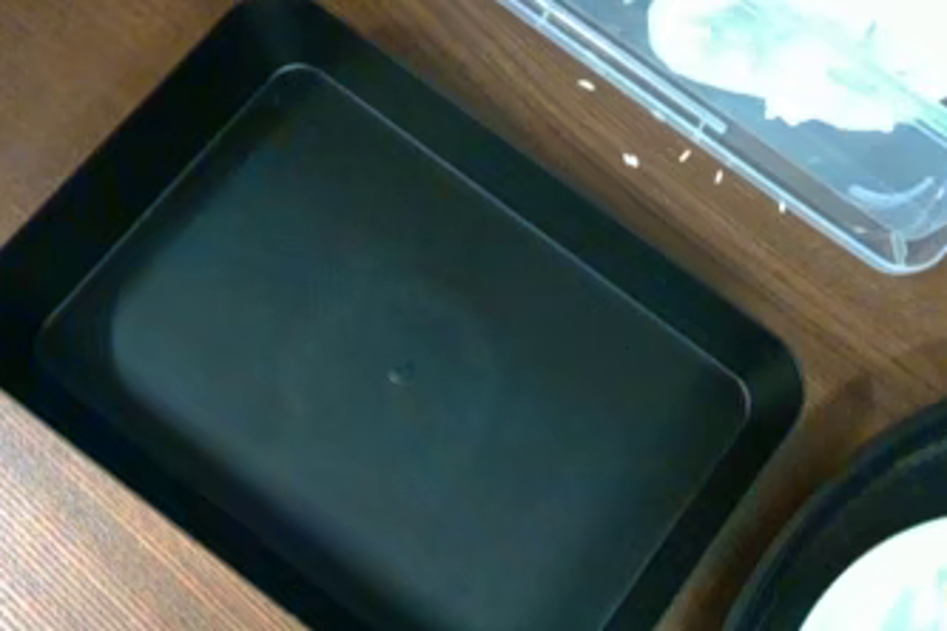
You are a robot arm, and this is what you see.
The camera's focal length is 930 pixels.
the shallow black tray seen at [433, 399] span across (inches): 7.8
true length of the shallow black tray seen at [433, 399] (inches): 10.9
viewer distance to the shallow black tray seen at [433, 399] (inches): 14.7
